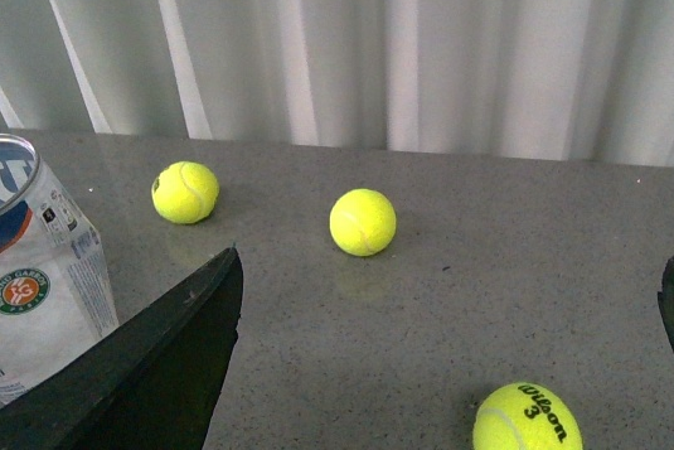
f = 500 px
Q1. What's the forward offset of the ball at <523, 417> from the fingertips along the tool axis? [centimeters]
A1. 10.7

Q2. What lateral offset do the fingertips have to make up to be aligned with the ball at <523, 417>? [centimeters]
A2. 6.6 to the right

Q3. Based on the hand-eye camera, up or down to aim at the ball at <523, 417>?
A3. down

